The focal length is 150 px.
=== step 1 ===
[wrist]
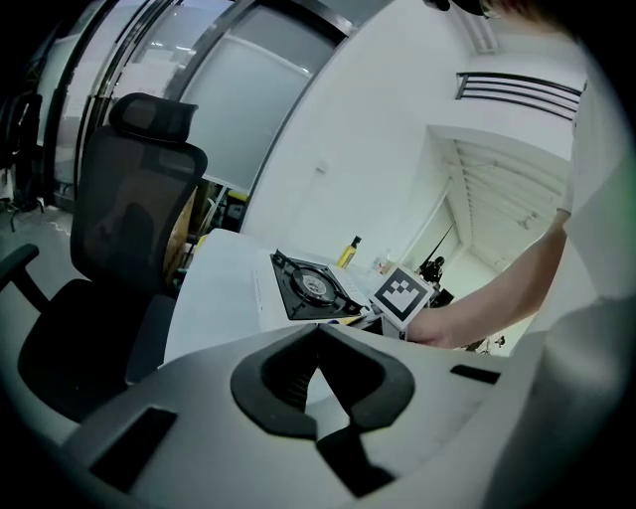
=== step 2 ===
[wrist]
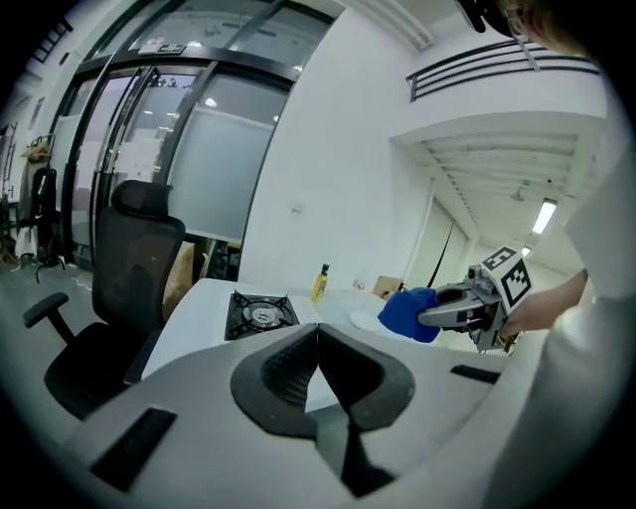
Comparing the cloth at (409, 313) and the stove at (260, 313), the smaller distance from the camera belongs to the cloth.
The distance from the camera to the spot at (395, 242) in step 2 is 73.3 inches.
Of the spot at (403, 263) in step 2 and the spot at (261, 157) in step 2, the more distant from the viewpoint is the spot at (403, 263) in step 2.
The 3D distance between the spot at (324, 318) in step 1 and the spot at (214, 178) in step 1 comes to 56.9 inches.
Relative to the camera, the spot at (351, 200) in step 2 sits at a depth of 56.6 inches.
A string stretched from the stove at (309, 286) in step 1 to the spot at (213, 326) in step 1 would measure 9.2 inches.
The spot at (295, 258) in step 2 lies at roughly 54.2 inches from the camera.
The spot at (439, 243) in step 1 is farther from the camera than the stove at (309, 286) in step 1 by 108.6 inches.
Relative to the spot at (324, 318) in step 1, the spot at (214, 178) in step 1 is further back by 31.3 inches.
